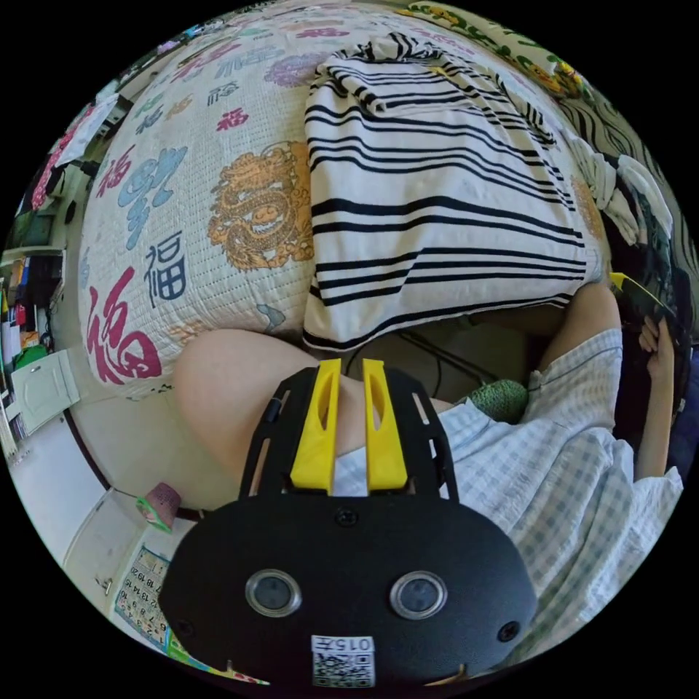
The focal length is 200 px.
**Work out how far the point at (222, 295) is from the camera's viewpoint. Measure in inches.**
around 8.4 inches

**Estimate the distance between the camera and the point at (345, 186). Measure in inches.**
around 7.1 inches

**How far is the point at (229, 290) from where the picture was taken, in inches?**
around 8.3 inches

